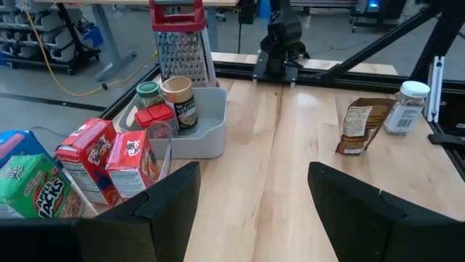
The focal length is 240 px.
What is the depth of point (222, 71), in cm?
71.2
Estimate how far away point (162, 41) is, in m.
0.535
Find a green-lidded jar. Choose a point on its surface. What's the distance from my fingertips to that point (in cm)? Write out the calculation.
Where the fingertips would meet: pixel (256, 174), depth ≈ 11.0 cm
Green-lidded jar: pixel (147, 88), depth ≈ 46.1 cm
Ahead = object depth - fingertip depth = 46.1 - 11.0 = 35.1 cm
Right of the fingertips ≈ -18.0 cm
Down from the fingertips ≈ -10.7 cm
Distance = √(ahead² + right² + down²) = √(35.1² + (-18.0)² + (-10.7)²) = 40.9 cm
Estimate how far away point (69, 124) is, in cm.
206.7
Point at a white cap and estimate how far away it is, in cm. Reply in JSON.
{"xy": [414, 88], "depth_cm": 43.7}
